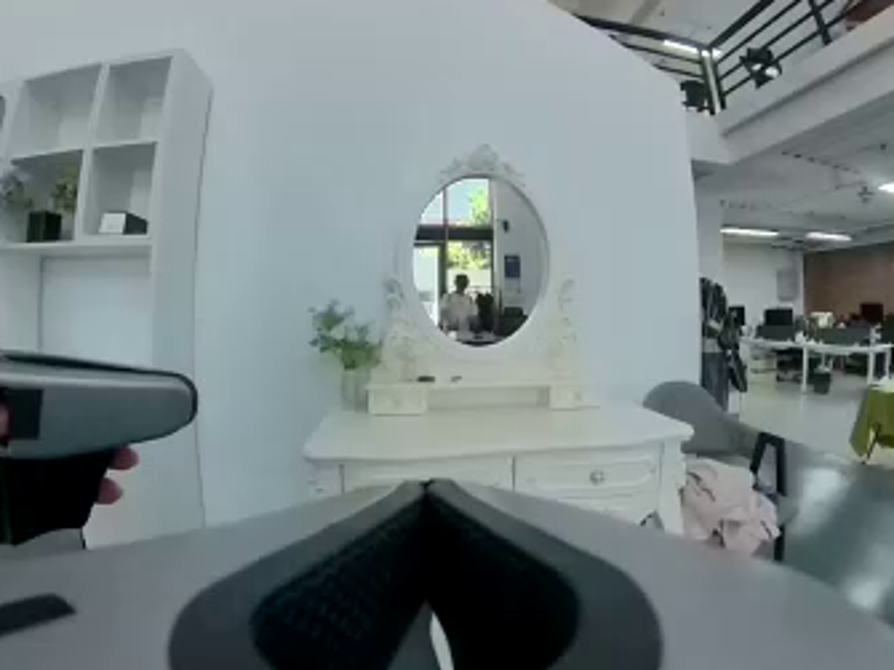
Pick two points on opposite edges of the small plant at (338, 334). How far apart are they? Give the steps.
Actual span ≈ 24.9 cm
Edge pixels: (309, 312), (375, 362)
Span in pixels = √((375 − 309)² + (362 − 312)²) = 83 px
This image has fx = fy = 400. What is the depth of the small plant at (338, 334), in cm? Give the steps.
Depth = focal length × actual span / span in pixels = 400 × 24.9 / 83 = 120.0 cm
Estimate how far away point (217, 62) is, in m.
1.309
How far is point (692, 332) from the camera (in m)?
1.387
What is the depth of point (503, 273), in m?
1.335
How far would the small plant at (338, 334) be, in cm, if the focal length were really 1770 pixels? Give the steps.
Depth = focal length × actual span / span in pixels = 1770 × 24.9 / 83 = 531.0 cm
